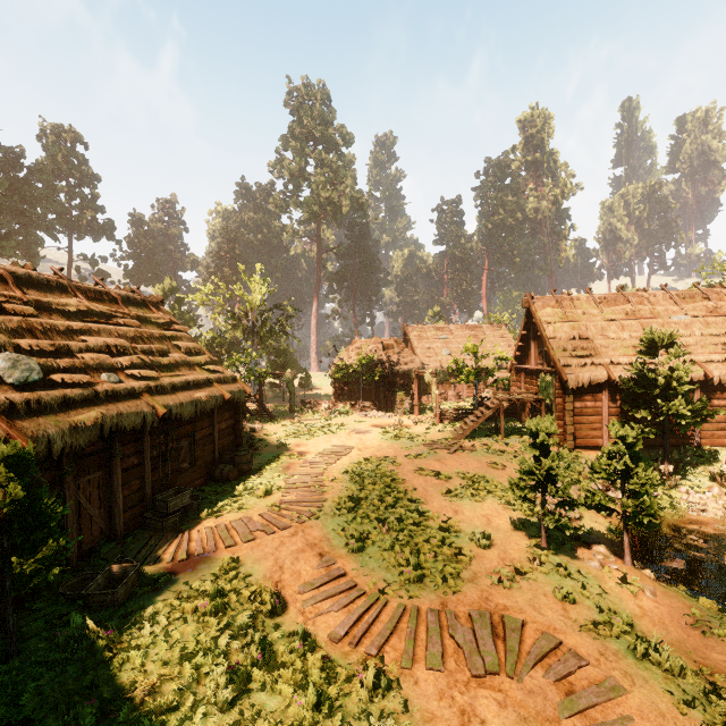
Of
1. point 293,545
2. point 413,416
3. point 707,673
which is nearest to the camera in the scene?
point 707,673

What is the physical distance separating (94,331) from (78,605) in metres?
7.80

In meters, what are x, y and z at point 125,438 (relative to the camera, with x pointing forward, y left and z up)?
(10.27, 6.72, -2.13)

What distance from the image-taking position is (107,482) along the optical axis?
9.72 m

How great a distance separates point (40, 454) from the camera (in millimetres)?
7441

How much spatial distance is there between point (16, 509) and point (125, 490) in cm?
420

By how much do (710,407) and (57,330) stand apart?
25.9m

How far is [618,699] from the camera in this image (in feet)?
18.8

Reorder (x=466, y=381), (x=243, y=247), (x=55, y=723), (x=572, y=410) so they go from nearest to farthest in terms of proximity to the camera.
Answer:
(x=55, y=723), (x=572, y=410), (x=466, y=381), (x=243, y=247)

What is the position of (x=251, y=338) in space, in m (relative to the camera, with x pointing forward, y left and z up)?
(37.75, 11.62, 2.54)

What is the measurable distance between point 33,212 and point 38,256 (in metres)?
5.22

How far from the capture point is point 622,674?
20.2 ft

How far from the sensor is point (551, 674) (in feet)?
20.1

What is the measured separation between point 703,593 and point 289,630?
1067 cm

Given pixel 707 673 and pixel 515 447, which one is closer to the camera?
pixel 707 673

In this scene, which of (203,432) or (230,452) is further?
(230,452)

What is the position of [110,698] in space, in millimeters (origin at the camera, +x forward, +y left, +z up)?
(5273, 3667, -4870)

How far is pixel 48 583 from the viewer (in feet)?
26.2

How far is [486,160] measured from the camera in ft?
246

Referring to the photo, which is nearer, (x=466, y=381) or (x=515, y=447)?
(x=515, y=447)

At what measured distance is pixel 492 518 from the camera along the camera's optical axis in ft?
38.3

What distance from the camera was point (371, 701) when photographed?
5.63 m

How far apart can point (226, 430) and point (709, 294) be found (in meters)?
25.9
